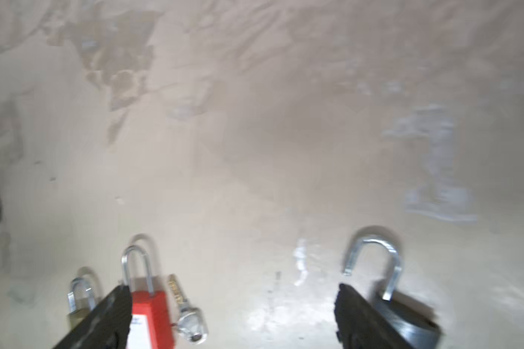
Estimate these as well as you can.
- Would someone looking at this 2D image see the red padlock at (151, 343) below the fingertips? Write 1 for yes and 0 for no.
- 1
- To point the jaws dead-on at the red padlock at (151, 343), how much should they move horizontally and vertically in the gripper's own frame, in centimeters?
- Left: 6.3 centimeters, down: 12.3 centimeters
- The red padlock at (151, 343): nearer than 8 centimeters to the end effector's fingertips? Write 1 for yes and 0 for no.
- 0
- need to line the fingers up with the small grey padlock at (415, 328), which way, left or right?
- Right
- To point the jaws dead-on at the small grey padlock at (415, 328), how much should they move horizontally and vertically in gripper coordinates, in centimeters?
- Right: 9.4 centimeters, down: 4.2 centimeters
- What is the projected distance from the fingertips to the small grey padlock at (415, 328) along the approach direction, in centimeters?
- About 1.6 centimeters
